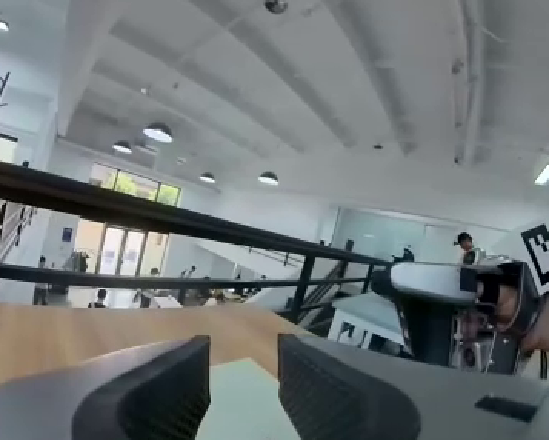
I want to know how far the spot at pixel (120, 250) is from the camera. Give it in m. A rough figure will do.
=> about 7.41 m
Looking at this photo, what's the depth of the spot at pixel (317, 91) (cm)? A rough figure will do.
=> about 432 cm
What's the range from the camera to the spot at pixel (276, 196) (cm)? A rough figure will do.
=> about 738 cm
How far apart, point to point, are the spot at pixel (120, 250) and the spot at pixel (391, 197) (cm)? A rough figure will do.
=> about 884 cm
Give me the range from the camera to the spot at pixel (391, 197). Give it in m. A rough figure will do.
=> about 5.70 m
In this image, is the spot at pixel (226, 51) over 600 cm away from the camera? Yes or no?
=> no
